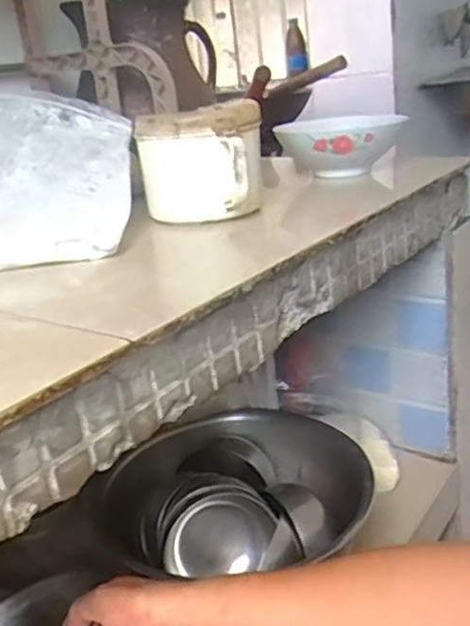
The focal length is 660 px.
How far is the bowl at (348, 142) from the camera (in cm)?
77.5
